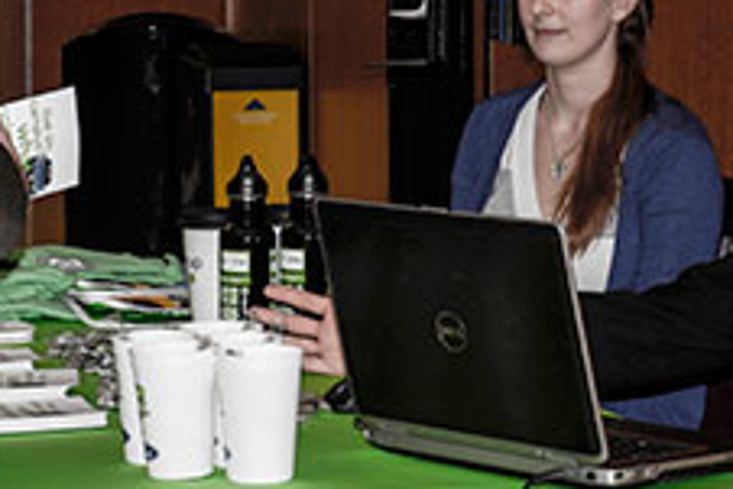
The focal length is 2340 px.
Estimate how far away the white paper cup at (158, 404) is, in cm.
229.9
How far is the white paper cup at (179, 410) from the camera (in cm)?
224.6
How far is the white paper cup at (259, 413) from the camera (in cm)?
222.5
